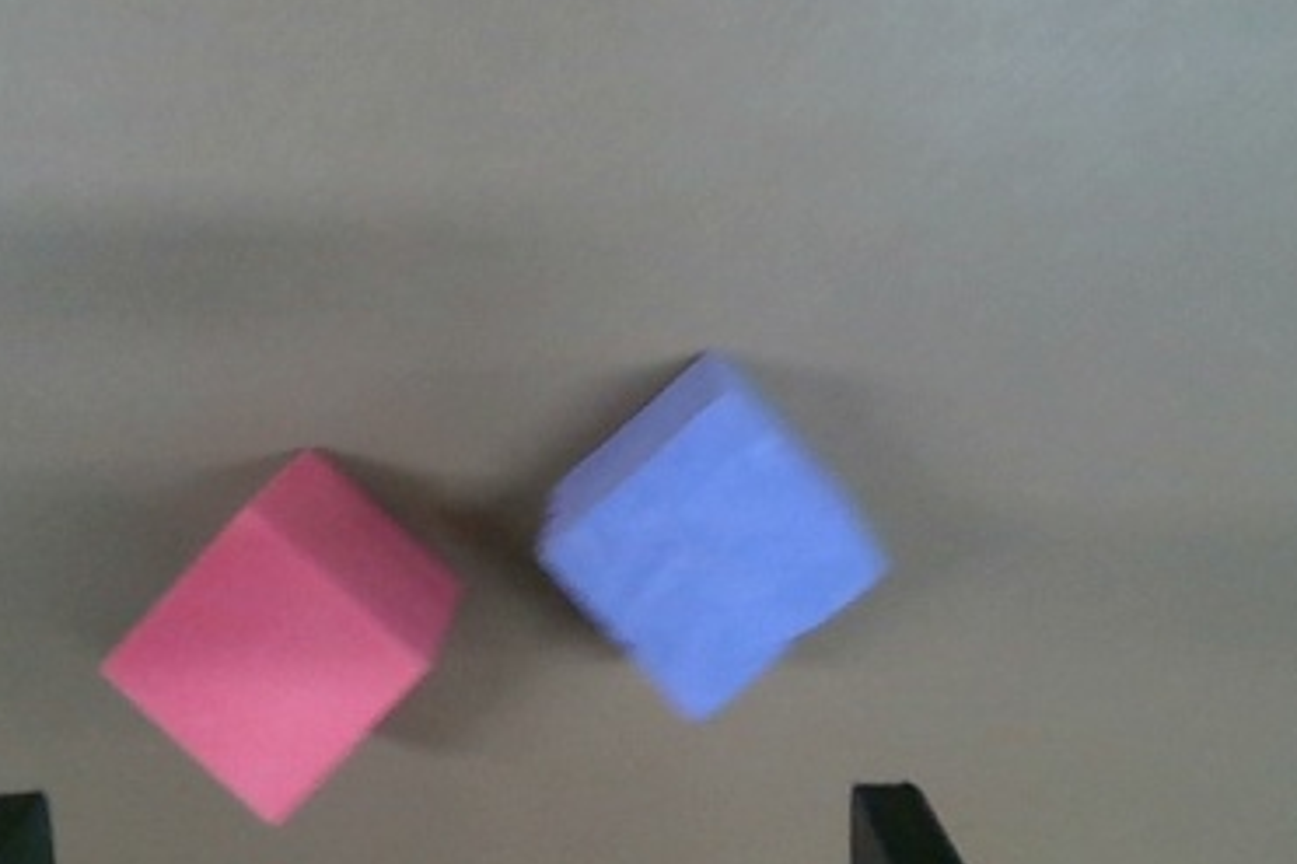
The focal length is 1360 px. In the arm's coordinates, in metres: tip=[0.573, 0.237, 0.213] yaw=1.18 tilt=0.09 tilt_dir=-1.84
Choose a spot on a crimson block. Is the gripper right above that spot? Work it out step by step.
Crimson block: at (284, 627)
Spot straight below the gripper: (566, 431)
Gap right in the image ~ -0.064 m
Gap up in the image ~ -0.034 m
Image right, in the arm's axes = (cos(yaw), sin(yaw)) = (cos(1.18), sin(1.18)) = (0.381, 0.925)
Image up, in the arm's axes = (-sin(yaw), cos(yaw)) = (-0.925, 0.381)
Move = gap right * image right + gap up * image up = -0.064 * (0.381, 0.925) + (-0.034) * (-0.925, 0.381) = (0.007, -0.072) m
Goal = tip + move = (0.573, 0.237) + (0.007, -0.072) = (0.580, 0.165) m
Length of the move = sqrt(0.007**2 + (-0.072)**2) = 0.072 m
Lined up (within 0.02 m)? 0.072 >= 0.02, so no
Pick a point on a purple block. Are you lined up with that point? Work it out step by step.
Purple block: at (711, 533)
Spot straight below the gripper: (566, 431)
Gap right in the image ~ 0.037 m
Gap up in the image ~ -0.012 m
Image right, in the arm's axes = (cos(yaw), sin(yaw)) = (cos(1.18), sin(1.18)) = (0.381, 0.925)
Image up, in the arm's axes = (-sin(yaw), cos(yaw)) = (-0.925, 0.381)
Move = gap right * image right + gap up * image up = 0.037 * (0.381, 0.925) + (-0.012) * (-0.925, 0.381) = (0.025, 0.030) m
Goal = tip + move = (0.573, 0.237) + (0.025, 0.030) = (0.598, 0.267) m
Length of the move = sqrt(0.025**2 + 0.030**2) = 0.039 m
Lined up (within 0.02 m)? 0.039 >= 0.02, so no
